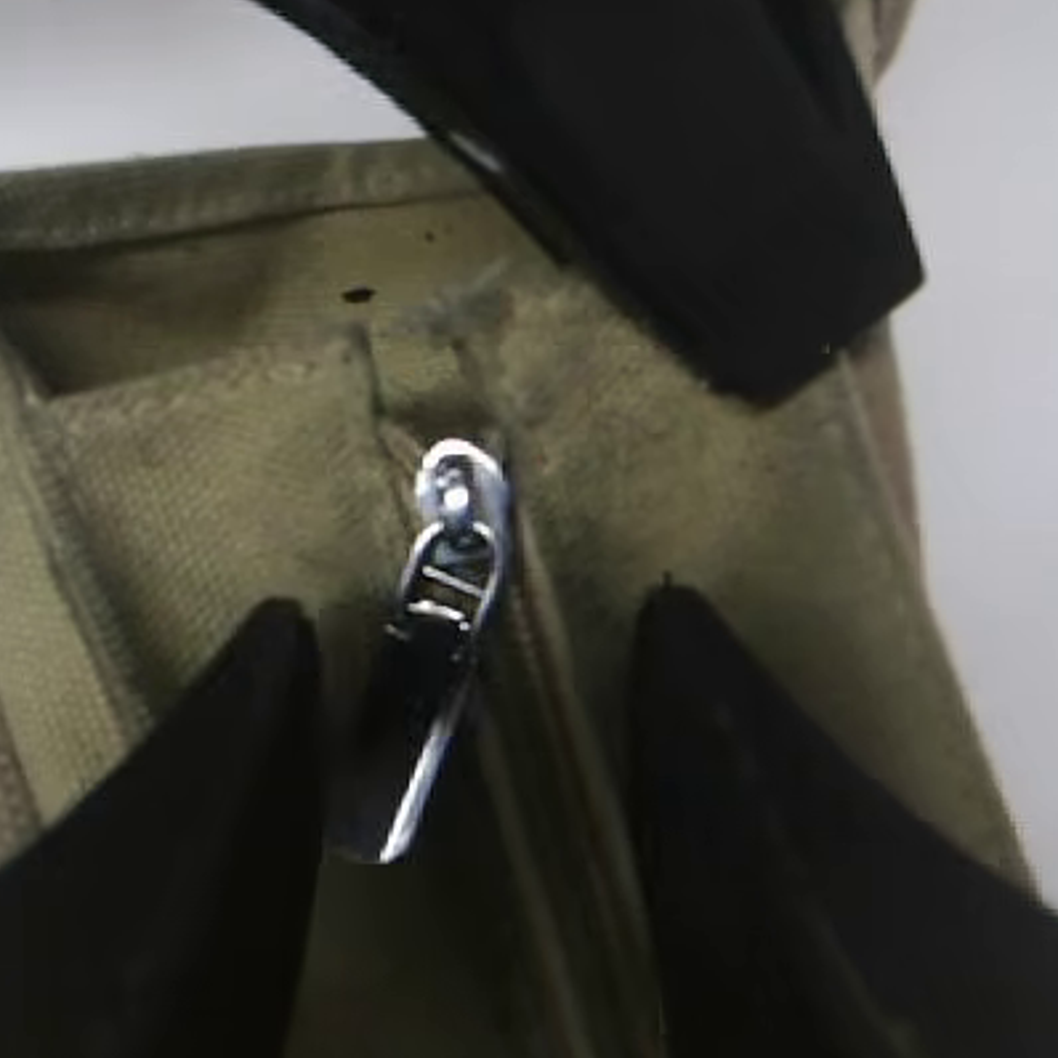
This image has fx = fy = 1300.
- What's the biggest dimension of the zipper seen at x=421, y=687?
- about 3.8 centimeters
